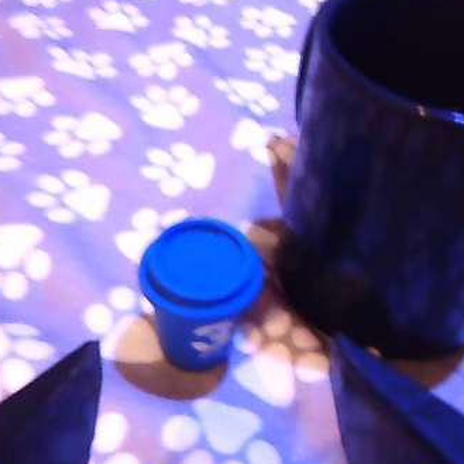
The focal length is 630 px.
**Question:** width of the capsule at x=200, y=291? Give it in centimetres.
**Answer:** about 3.3 centimetres

**Question:** Roughly how far is the cup at x=444, y=169 from the capsule at x=200, y=291 in the actual scene? Give it in centimetres.
**Answer:** about 6.9 centimetres

**Question:** camera to the capsule at x=200, y=291 distance pls
Give it in centimetres.
**Answer:** about 17.3 centimetres

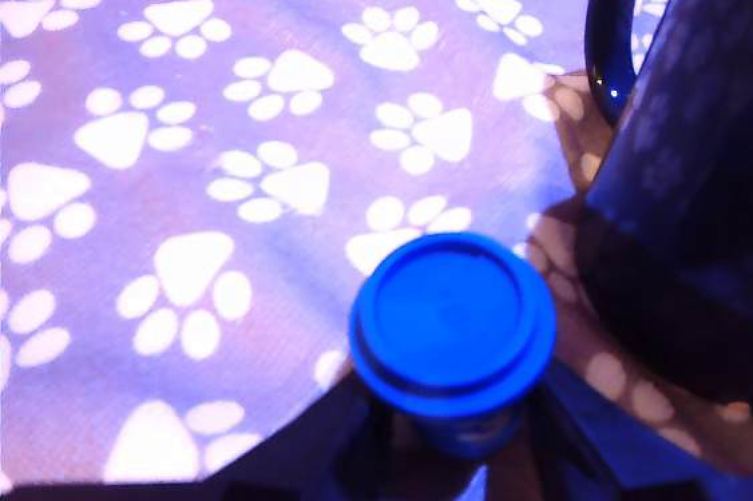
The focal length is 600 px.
**Question:** width of the coffee capsule at x=452, y=322? Give it in centimetres.
**Answer:** about 3.1 centimetres

**Question:** Roughly how far is the coffee capsule at x=452, y=322 from the coffee cup at x=749, y=171 in the actual scene? Give it in centimetres.
**Answer:** about 5.4 centimetres

**Question:** camera to the coffee capsule at x=452, y=322 distance pls
Give it in centimetres.
**Answer:** about 9.6 centimetres

